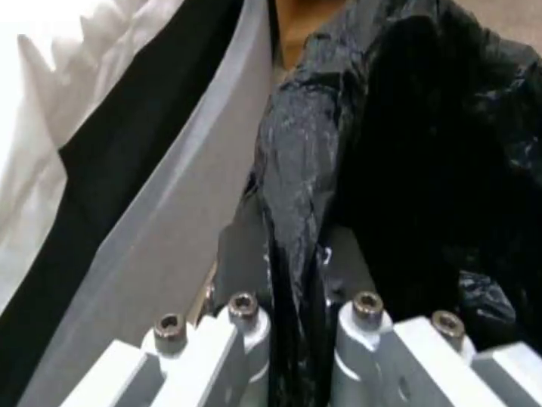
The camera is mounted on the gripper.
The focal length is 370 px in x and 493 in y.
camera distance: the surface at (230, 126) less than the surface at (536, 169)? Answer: no
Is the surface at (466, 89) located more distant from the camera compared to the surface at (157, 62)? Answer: no
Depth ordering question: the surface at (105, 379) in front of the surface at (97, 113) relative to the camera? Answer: yes
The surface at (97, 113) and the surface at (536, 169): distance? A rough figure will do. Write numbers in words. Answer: four hundred fifty-one millimetres
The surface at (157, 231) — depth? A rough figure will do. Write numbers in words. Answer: five hundred thirty-six millimetres
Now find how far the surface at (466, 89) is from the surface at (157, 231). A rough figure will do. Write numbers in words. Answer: four hundred forty-four millimetres
